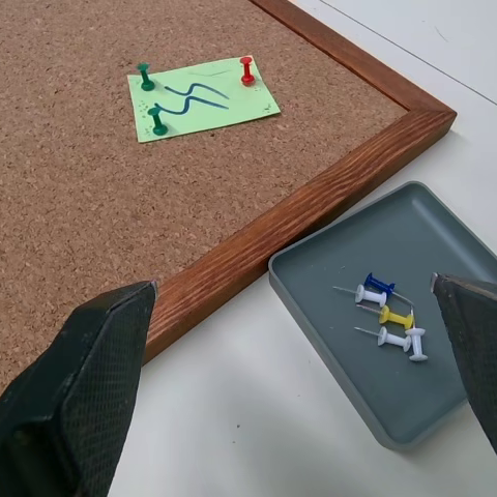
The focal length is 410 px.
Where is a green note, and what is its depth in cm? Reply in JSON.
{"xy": [202, 97], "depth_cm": 22.4}
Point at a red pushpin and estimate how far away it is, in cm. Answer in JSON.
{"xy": [247, 77], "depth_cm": 22.6}
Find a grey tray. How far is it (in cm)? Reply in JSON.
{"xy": [417, 227], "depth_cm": 19.6}
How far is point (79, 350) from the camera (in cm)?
6.7
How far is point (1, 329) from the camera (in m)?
0.16
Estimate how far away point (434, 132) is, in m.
0.21
